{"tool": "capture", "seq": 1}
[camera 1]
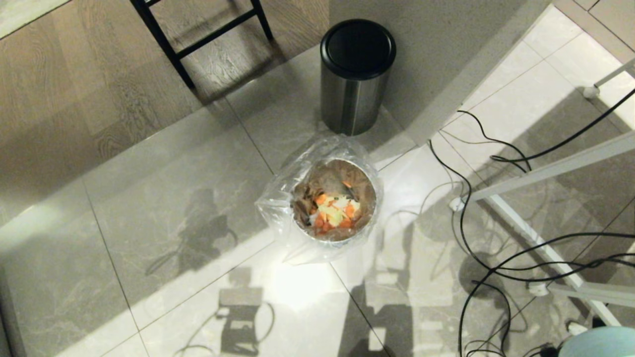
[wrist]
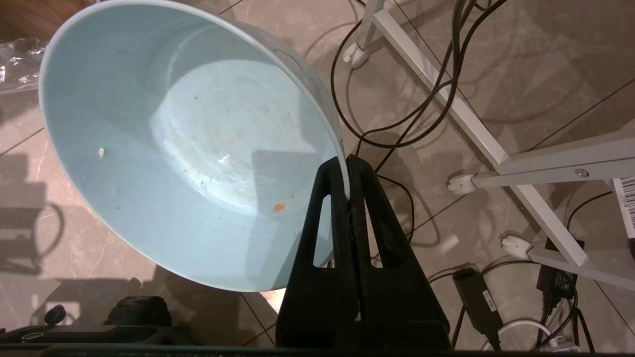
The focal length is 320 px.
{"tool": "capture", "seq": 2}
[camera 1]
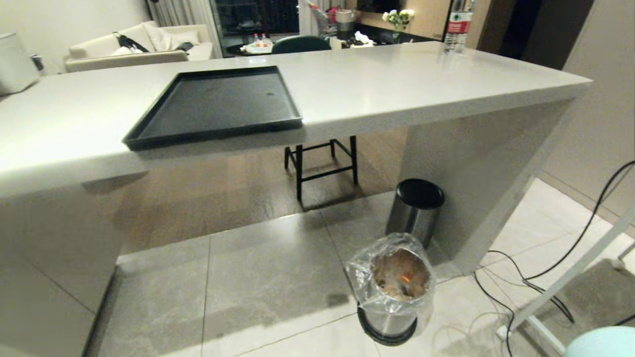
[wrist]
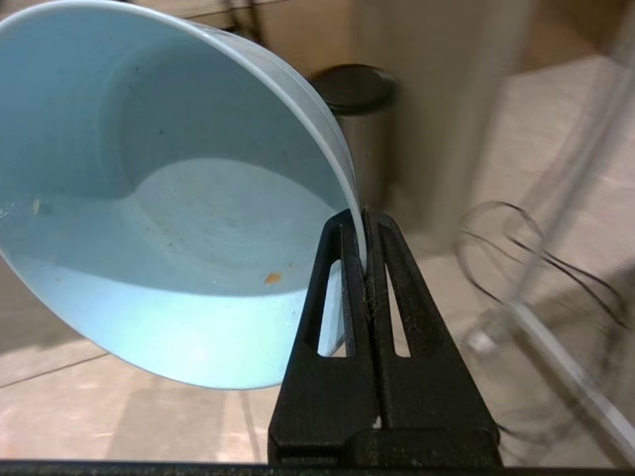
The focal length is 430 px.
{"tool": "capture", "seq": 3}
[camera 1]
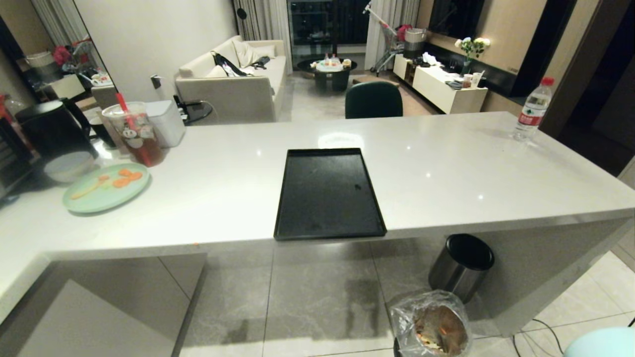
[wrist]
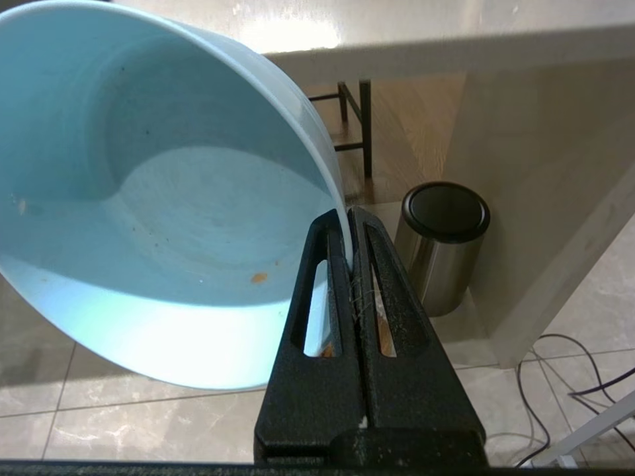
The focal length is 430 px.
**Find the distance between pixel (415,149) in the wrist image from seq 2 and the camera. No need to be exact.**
94 cm

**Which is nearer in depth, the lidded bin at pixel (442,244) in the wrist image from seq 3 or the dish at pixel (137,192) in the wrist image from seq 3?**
The dish

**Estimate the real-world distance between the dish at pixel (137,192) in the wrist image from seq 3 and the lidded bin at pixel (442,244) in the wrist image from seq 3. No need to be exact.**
85 cm

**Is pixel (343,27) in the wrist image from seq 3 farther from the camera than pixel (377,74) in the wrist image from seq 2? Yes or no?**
No

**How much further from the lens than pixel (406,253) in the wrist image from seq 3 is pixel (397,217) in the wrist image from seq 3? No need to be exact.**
39 cm

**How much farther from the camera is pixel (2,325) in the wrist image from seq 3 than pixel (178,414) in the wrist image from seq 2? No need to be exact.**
42 cm

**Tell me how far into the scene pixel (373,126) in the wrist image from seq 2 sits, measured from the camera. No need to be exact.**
85 cm

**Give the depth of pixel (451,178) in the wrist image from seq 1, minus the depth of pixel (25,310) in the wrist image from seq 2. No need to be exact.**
-30 cm

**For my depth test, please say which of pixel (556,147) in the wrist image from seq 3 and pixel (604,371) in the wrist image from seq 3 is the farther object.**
Pixel (604,371) in the wrist image from seq 3

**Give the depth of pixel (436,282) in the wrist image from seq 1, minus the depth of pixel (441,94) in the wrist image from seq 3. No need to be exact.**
-131 cm

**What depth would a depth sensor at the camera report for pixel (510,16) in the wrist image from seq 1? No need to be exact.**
66 cm

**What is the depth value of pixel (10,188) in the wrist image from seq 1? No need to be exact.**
66 cm

